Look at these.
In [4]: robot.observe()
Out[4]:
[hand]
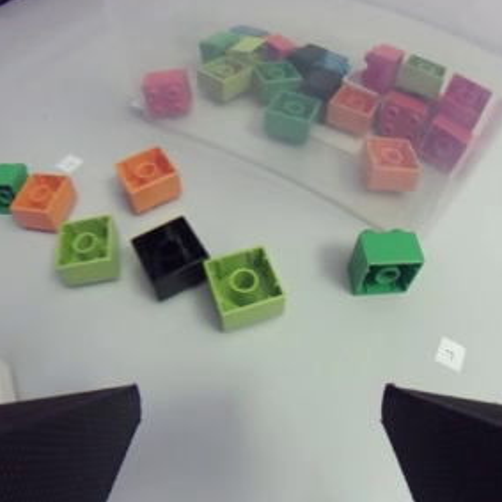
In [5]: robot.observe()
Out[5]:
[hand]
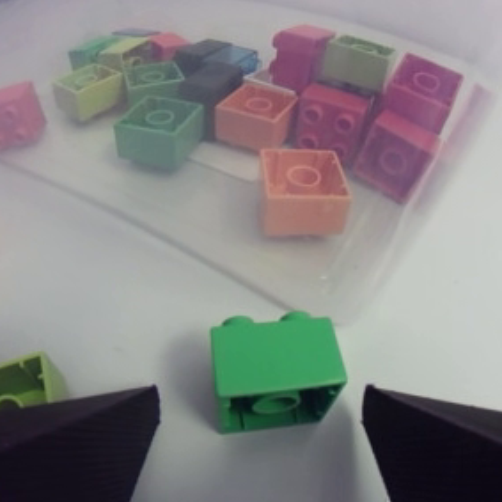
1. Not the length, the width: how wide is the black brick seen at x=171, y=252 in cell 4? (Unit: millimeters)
31
